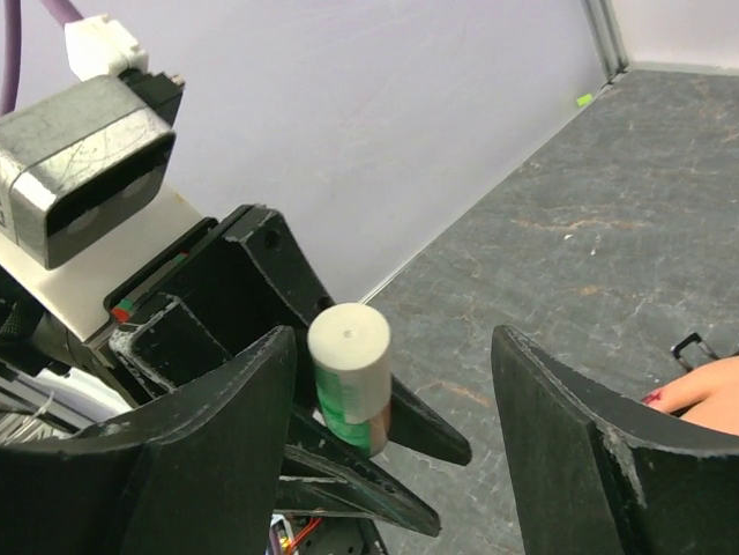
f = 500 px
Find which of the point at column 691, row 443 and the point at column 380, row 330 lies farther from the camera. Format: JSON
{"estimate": "point at column 380, row 330"}
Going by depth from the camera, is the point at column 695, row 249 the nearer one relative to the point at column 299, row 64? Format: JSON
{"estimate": true}
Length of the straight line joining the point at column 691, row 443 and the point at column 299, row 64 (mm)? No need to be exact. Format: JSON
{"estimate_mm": 687}
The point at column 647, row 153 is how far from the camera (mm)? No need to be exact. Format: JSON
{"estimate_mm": 624}
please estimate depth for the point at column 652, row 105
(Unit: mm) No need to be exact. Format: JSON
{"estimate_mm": 678}
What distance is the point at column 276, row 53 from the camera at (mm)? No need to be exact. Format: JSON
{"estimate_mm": 649}
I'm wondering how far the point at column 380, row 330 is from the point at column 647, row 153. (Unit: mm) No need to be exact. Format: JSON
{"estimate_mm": 624}
